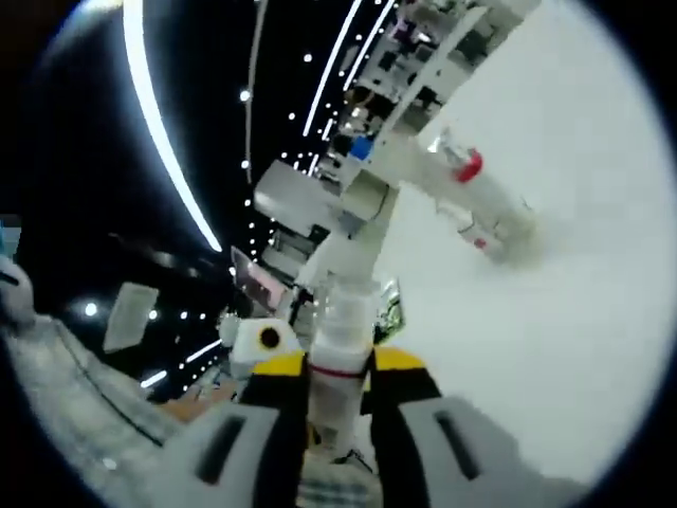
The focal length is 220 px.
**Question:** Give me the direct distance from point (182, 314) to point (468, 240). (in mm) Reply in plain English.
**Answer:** The distance from point (182, 314) to point (468, 240) is 4993 mm.

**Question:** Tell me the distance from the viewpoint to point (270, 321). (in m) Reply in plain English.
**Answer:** Along the camera's viewing axis, point (270, 321) is 0.219 m out.

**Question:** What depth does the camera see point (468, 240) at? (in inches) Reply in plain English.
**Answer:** From the viewpoint of this photo, point (468, 240) is 9.5 in away.

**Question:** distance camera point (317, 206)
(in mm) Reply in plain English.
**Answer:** In camera coordinates, point (317, 206) has a depth of 4765 mm.

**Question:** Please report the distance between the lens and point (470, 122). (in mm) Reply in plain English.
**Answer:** Measured from the camera, point (470, 122) is 468 mm away.

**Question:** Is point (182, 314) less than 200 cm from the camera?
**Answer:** No.

